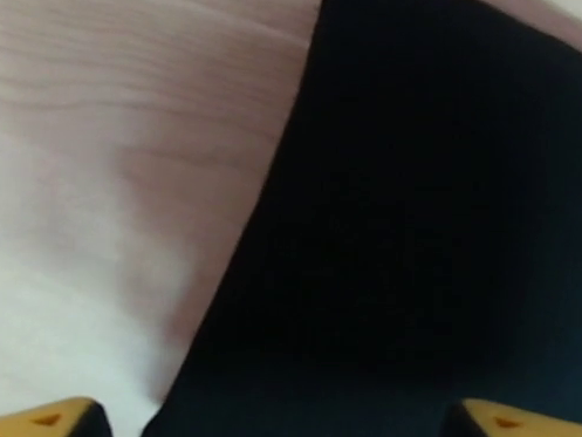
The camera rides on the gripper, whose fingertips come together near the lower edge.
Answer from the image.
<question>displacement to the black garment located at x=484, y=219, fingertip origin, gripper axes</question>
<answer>right by 2.0 inches / up by 0.9 inches / forward by 1.6 inches</answer>
